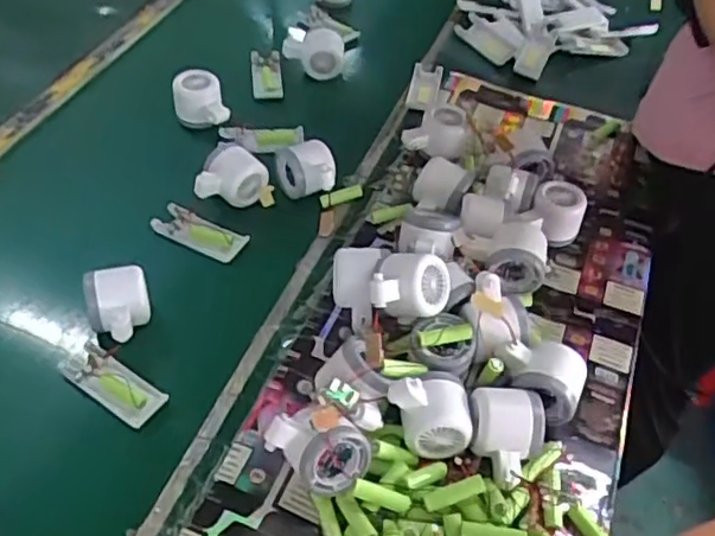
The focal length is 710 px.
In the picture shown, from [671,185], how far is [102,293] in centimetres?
60.6

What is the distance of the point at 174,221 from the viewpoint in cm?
78.3

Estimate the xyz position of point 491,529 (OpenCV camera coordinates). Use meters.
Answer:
(0.102, 0.198, 0.541)

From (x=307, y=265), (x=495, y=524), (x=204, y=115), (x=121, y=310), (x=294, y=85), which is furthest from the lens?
(x=294, y=85)

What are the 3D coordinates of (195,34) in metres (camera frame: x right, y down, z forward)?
(-0.251, -0.360, 1.102)

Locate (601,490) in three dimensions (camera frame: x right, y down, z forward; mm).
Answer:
(210, 191, 614)

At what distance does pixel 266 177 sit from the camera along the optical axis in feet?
2.628

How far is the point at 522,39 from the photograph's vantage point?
3.411ft

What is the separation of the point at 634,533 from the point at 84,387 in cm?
111.7

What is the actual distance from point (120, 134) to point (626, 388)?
66.6cm

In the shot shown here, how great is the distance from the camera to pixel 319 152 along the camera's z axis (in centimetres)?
80.8

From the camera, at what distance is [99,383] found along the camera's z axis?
25.27 inches

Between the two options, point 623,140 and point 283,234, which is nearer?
point 283,234

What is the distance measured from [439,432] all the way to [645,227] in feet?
1.300

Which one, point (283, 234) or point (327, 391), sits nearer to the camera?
point (327, 391)

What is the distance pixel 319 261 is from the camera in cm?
76.5

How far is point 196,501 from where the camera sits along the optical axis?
1.886ft

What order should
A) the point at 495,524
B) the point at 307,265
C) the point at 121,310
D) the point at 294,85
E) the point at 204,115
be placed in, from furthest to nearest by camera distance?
the point at 294,85
the point at 204,115
the point at 307,265
the point at 121,310
the point at 495,524

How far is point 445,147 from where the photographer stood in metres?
0.859

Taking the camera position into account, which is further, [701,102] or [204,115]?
[204,115]

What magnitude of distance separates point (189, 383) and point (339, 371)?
0.505ft

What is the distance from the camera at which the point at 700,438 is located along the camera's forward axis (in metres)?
1.364

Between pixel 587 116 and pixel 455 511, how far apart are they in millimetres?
600
